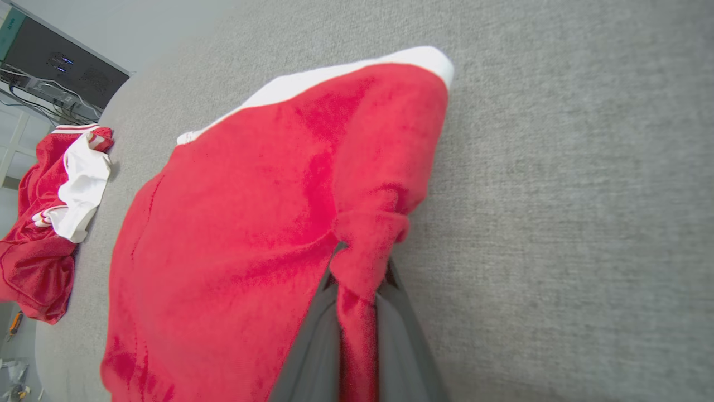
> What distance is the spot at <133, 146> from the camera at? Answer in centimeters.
approximately 29.0 centimeters
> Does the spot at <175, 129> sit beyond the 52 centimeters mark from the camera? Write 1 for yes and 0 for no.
0
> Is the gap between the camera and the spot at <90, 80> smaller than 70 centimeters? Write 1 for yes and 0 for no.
0
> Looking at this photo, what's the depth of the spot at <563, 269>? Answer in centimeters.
approximately 8.6 centimeters
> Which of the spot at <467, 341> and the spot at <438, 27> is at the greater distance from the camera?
the spot at <438, 27>
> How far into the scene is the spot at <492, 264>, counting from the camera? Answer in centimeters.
approximately 9.6 centimeters
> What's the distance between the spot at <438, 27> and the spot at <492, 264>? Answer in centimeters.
approximately 11.8 centimeters
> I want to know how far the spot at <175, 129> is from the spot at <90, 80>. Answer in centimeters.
approximately 174.2 centimeters
